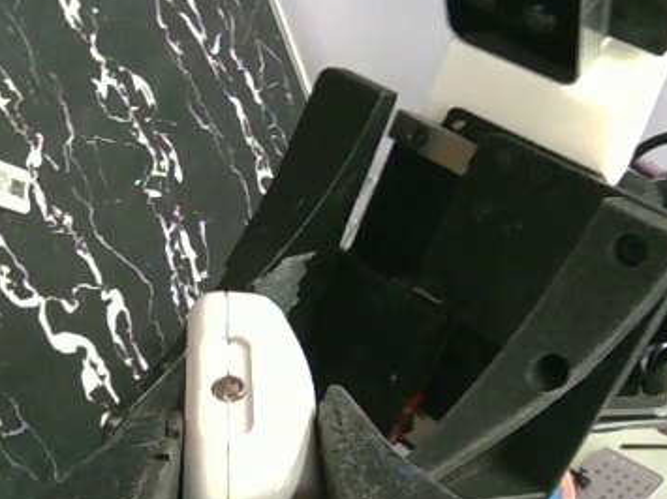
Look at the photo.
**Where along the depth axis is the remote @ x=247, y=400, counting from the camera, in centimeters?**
Around 11.5 centimeters.

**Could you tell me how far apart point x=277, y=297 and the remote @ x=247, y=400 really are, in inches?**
About 4.1 inches apart.

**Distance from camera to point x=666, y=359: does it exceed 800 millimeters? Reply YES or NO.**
NO

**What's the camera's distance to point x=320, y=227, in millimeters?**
The camera is 222 millimeters from point x=320, y=227.

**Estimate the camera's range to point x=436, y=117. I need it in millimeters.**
About 238 millimeters from the camera.

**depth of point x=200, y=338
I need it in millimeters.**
Approximately 122 millimeters.

